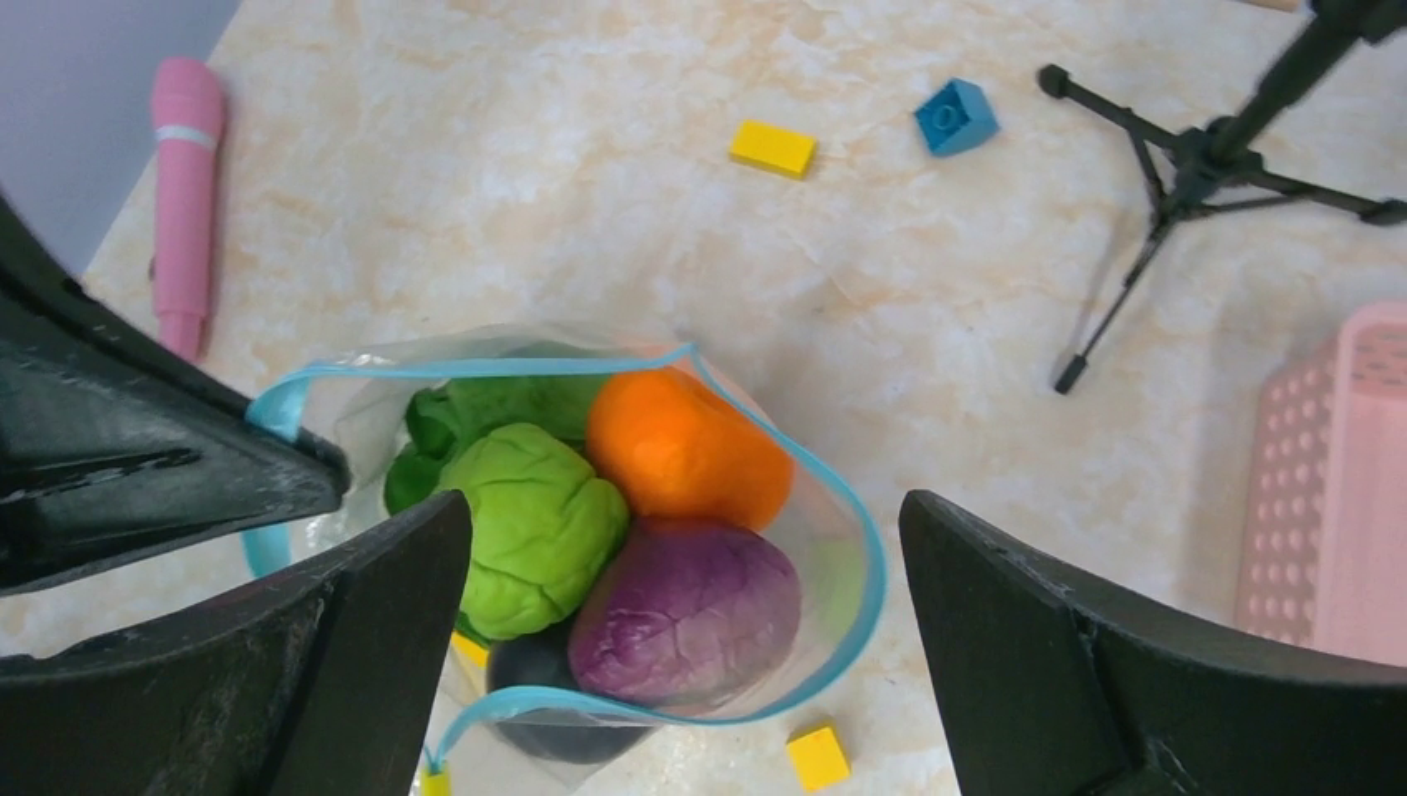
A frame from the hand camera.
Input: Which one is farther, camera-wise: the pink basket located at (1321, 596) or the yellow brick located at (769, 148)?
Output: The yellow brick is farther.
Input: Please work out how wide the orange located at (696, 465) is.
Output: It's about 5.1 centimeters across.
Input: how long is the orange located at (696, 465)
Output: It's 7.9 centimeters long.
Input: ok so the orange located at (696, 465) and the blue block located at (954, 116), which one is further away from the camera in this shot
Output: The blue block.
